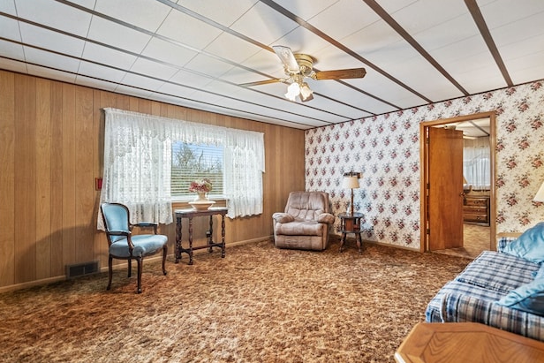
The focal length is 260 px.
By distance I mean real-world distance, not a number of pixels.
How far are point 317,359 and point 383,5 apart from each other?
2.45 m

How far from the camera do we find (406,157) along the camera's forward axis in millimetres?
4432

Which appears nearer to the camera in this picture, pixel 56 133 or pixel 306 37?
pixel 306 37

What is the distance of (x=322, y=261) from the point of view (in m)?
3.78

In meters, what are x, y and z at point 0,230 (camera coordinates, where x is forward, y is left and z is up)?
(2.84, 2.94, -0.53)

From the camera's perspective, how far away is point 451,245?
14.7ft

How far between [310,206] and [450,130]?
111 inches

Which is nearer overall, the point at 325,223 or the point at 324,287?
the point at 324,287

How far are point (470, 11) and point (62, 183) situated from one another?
4.43 meters

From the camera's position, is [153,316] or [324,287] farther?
[324,287]

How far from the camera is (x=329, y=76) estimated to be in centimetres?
242

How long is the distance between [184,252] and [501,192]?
4.51 metres

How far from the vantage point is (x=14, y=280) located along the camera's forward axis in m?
2.91

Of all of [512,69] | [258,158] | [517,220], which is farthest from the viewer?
[258,158]

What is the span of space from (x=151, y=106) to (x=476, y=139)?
8430 millimetres

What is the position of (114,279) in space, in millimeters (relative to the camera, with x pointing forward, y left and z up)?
(3191, 1926, -1200)

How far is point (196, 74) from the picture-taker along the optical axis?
2989mm

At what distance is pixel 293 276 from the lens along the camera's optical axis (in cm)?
322

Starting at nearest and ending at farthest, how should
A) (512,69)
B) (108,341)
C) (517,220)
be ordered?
1. (108,341)
2. (512,69)
3. (517,220)

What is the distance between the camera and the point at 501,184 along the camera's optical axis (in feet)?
11.4

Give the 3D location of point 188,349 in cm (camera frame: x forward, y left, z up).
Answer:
(184, 59, -119)

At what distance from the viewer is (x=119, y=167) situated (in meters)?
3.56

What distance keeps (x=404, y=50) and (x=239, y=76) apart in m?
1.73
